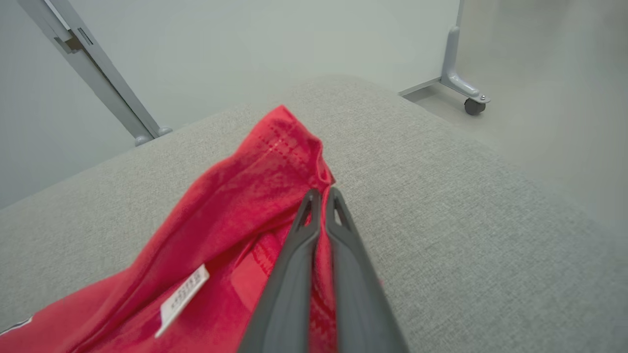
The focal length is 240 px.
Less than 1000 millimetres between the lens and the surface at (x=86, y=33)? Reply YES or NO.
YES

Camera distance of the surface at (x=304, y=99)? In mm, please.
358

Quick one: depth of the surface at (x=56, y=90)? In mm, please.
518

The surface at (x=140, y=219) vs the surface at (x=516, y=228): is the first one nearer the camera? Reply YES or NO.
NO

Which is the more faraway one, the surface at (x=485, y=63) or the surface at (x=163, y=195)?
surface at (x=485, y=63)

Please determine how far apart the surface at (x=140, y=219) and the surface at (x=163, y=195) are. In mm, please.
32

how far between the surface at (x=86, y=33) and the surface at (x=516, y=228)
In mm, please.
777

